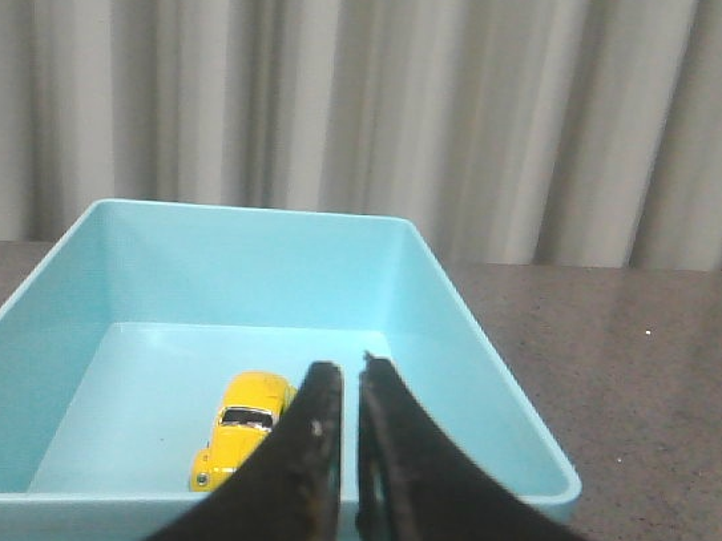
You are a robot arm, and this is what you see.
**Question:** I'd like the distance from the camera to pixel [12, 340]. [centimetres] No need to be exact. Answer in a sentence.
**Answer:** Along the camera's viewing axis, pixel [12, 340] is 31 centimetres out.

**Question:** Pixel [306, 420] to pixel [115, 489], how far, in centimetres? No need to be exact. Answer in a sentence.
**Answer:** A straight line from pixel [306, 420] to pixel [115, 489] would be 29 centimetres long.

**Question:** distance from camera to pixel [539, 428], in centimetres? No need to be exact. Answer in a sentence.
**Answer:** Pixel [539, 428] appears at a camera distance of 27 centimetres.

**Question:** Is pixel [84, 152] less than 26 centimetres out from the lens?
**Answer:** No

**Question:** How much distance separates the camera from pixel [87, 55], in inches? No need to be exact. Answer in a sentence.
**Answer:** The range from the camera to pixel [87, 55] is 23 inches.

